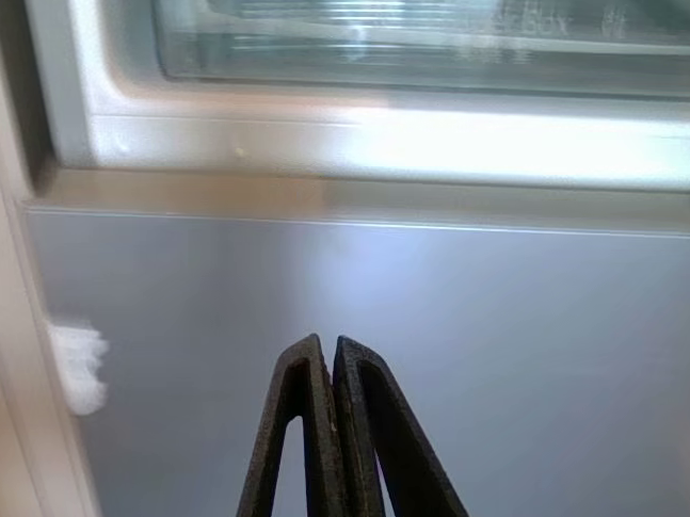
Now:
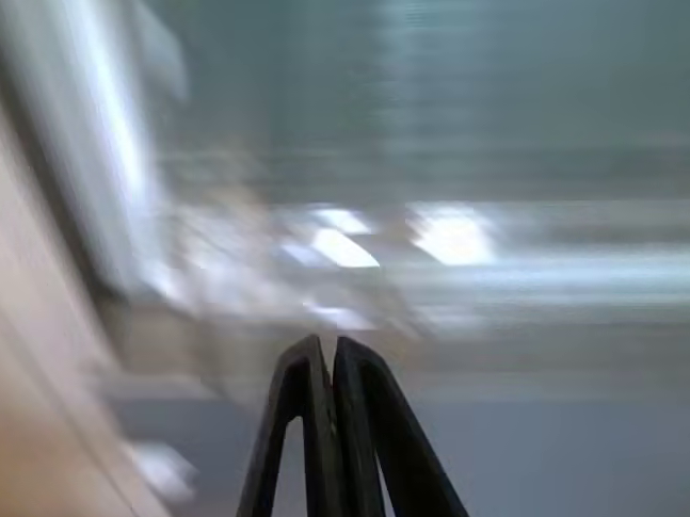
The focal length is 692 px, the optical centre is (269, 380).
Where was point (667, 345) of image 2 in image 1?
[550, 207]
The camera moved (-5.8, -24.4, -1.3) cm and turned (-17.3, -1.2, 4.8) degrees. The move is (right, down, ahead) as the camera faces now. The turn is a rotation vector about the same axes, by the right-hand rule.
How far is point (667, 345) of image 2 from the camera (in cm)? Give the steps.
Match in image 1: (550, 207)
Lens distortion: small
Corrected for the turn = (550, 207) rotated by (17.3, 1.2, -4.8) degrees = (581, -73)
Disparity in y = -73 - 345 = -418 px
Pixels from centre = -73 - 380 = -453 px
Depth = (focal length * move down - pixels from centre * move ahead) / disparity = (692 * (-24.4) - (-453) * (-1.3)) / (-418) = (-16884.8 - 588.9) / (-418) = -17473.7 / (-418) = 41.8 cm
